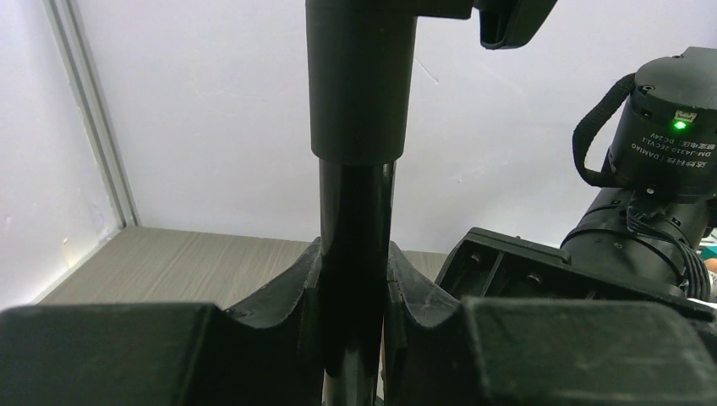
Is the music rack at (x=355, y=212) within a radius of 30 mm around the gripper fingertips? Nope
